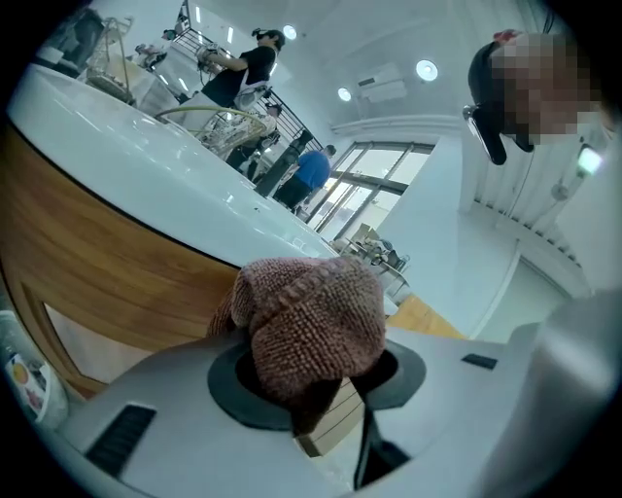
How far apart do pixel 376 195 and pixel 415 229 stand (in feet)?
5.53

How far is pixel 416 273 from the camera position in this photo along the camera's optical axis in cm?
197.8

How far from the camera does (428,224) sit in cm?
215.2

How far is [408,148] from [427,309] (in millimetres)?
4384

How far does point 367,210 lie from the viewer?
355.3cm

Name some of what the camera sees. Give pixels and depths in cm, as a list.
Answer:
- bunched reddish-brown knitted cloth [311,326]: 6.2 cm

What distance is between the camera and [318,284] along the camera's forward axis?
0.226 feet

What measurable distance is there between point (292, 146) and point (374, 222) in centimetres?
332.9

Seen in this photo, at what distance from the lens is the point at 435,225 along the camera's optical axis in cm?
204.9

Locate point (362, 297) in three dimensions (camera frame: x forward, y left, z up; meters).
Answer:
(0.067, -0.025, -0.024)

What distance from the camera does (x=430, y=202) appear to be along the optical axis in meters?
2.26

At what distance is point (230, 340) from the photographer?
0.220 ft

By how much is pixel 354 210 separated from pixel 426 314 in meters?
2.94

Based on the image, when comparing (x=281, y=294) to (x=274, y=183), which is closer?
(x=281, y=294)

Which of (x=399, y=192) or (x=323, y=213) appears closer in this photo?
(x=399, y=192)

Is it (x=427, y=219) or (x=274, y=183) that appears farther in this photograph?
(x=427, y=219)

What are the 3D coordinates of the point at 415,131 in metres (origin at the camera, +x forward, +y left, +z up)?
(2.978, -2.907, 3.258)

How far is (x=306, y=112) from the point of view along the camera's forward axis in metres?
4.36
